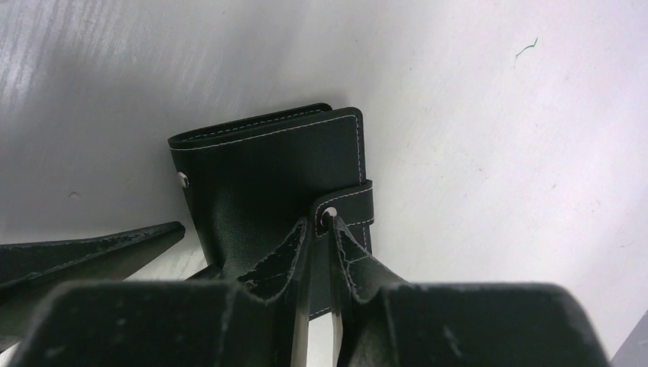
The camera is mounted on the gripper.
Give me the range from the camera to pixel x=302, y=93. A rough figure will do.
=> 146 mm
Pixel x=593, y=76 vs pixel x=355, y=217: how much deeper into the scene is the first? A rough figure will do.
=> 50 mm
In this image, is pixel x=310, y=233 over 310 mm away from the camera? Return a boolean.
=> false
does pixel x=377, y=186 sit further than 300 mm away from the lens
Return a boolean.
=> false
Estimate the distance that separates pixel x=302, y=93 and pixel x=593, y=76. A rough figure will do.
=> 194 mm
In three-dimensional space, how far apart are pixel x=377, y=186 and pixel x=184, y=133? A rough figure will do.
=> 99 mm
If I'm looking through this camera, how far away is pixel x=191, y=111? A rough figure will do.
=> 132 mm
